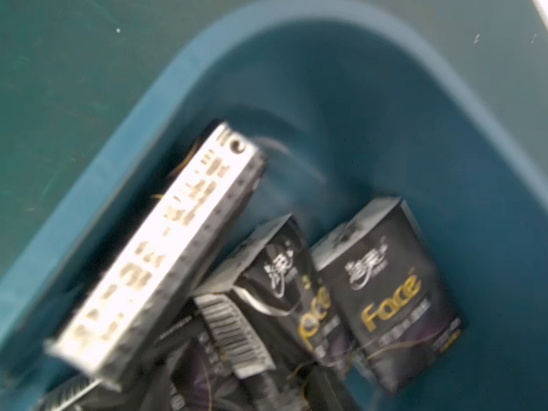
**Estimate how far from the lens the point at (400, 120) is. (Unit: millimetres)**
102 millimetres

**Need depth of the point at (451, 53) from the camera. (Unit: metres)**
0.201 metres

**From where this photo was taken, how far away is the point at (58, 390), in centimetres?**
7.7 centimetres

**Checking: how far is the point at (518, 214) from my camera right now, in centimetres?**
11.0 centimetres

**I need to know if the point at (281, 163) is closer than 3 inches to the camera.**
nope

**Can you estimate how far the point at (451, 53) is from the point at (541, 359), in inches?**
6.3 inches

